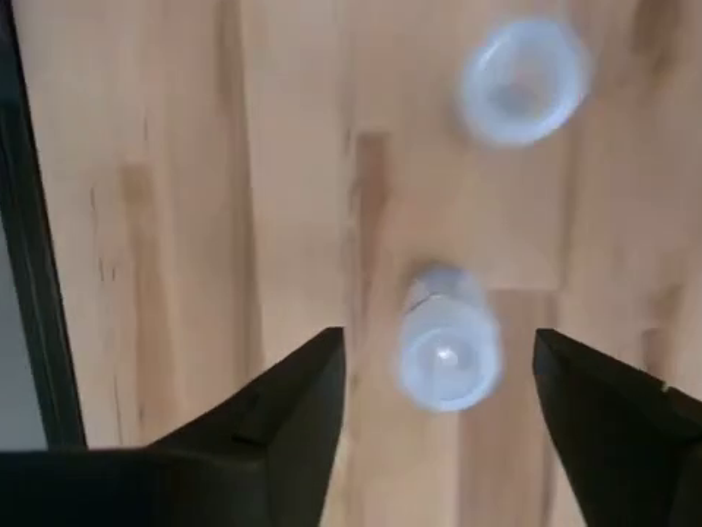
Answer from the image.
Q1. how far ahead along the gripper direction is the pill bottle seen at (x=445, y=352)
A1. About 3 cm.

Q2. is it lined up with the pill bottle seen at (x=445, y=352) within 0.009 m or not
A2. No.

